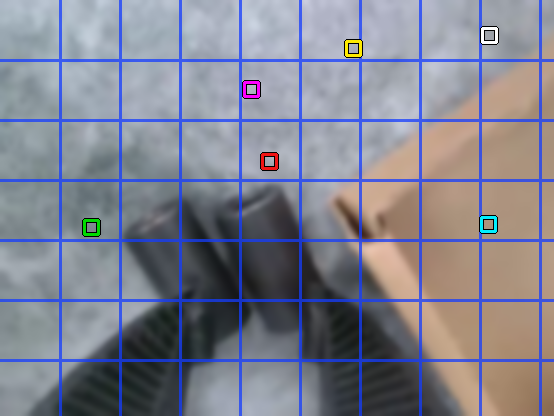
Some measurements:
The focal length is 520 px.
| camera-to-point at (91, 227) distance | 5 inches |
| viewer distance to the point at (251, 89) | 5 inches |
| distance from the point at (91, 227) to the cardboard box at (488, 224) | 4 inches |
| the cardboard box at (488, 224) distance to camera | 6 inches |
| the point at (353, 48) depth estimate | 5 inches |
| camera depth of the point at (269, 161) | 5 inches |
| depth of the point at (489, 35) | 5 inches |
